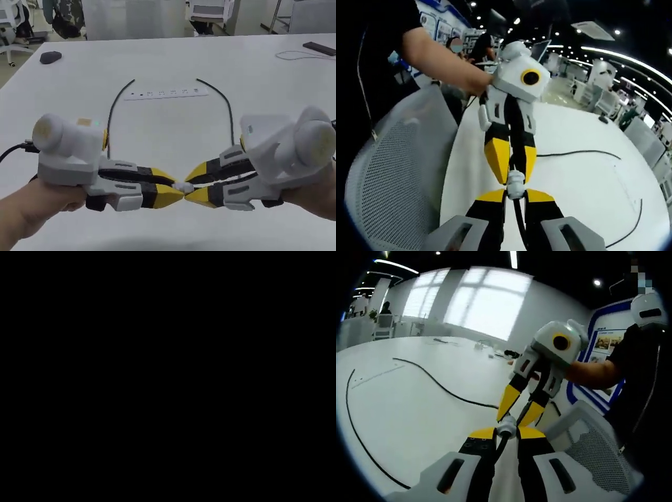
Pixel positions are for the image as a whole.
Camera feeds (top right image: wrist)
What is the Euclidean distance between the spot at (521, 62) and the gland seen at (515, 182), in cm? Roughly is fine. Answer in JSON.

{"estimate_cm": 15}

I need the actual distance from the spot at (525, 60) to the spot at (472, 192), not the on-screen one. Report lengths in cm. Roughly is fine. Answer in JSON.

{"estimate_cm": 25}

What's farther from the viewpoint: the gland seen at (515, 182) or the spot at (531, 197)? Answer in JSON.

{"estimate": "gland seen at (515, 182)"}

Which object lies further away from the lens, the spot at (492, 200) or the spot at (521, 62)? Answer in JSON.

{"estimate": "spot at (521, 62)"}

